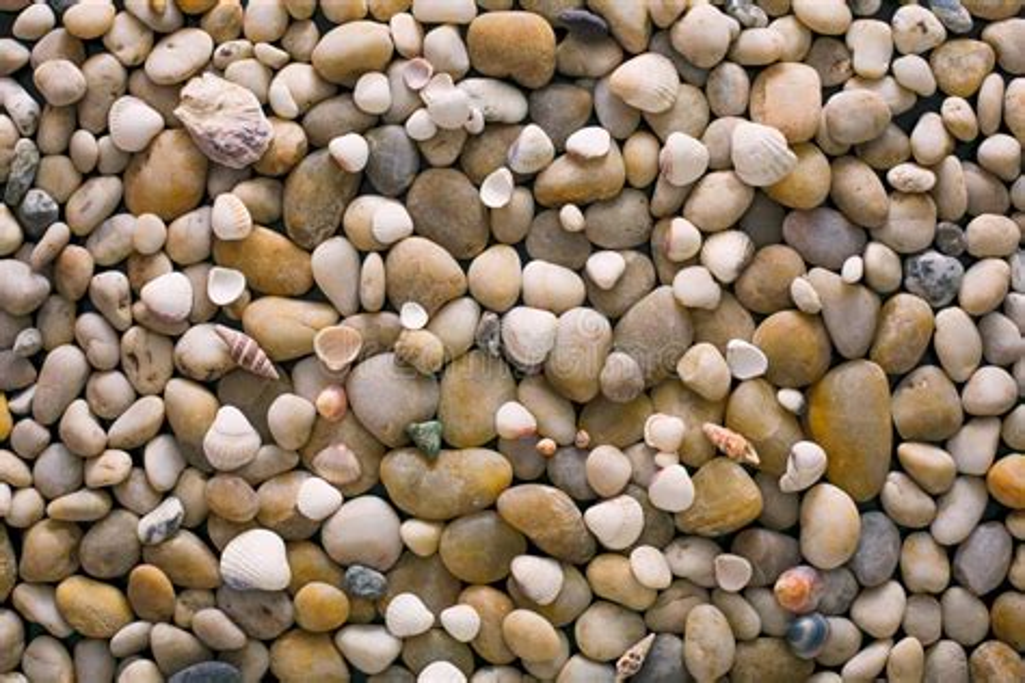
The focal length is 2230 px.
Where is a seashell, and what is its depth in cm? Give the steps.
Pixel: (256, 563)
Edges: (221, 558), (290, 569)
Span in pixels = √((290 − 221)² + (569 − 558)²) = 70 px
Real span ≈ 2.7 cm
Depth = focal length × real span / span in pixels = 2230 × 2.7 / 70 = 86.0 cm
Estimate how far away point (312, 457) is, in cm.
87.4
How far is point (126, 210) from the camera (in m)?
0.882
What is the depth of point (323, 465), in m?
0.869
